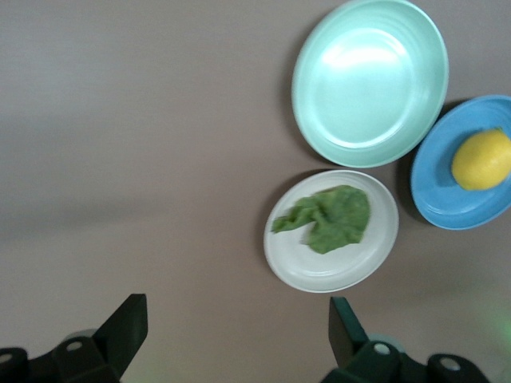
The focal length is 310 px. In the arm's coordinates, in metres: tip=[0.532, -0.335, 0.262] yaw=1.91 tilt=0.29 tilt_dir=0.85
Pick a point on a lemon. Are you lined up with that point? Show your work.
Lemon: at (481, 161)
Going straight down, the gripper lands at: (220, 176)
Error right in the image ≈ 0.341 m
Error up in the image ≈ 0.014 m
Image right, in the arm's axes = (cos(yaw), sin(yaw)) = (cos(1.91), sin(1.91)) = (-0.333, 0.943)
Image up, in the arm's axes = (-sin(yaw), cos(yaw)) = (-0.943, -0.333)
Move = error right * image right + error up * image up = 0.341 * (-0.333, 0.943) + 0.014 * (-0.943, -0.333) = (-0.127, 0.317) m
New position = tip + move = (0.532, -0.335) + (-0.127, 0.317) = (0.405, -0.018) m
Length of the move = sqrt((-0.127)^2 + 0.317^2) = 0.341 m
Lined up (within 0.02 m)? 0.341 >= 0.02, so no
